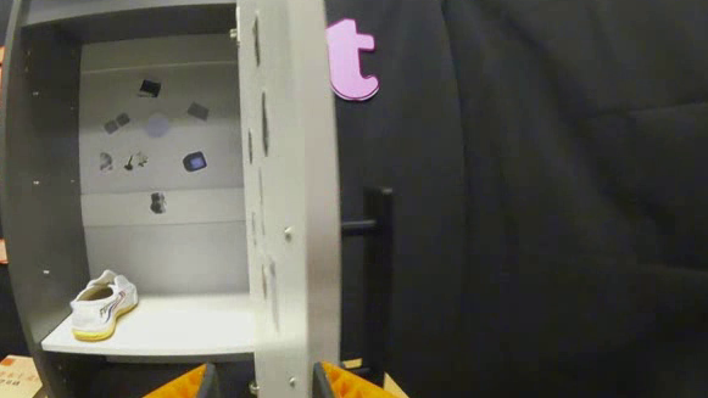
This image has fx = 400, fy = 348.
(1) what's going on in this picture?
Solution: a gripper is next to an open cabinet that has a white shoe on its shelf, with dark fabric hanging on the right.
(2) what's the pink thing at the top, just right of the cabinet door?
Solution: it's a pink letter t.
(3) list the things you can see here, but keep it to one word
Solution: cabinet
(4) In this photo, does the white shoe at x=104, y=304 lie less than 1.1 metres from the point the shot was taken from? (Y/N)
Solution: Y
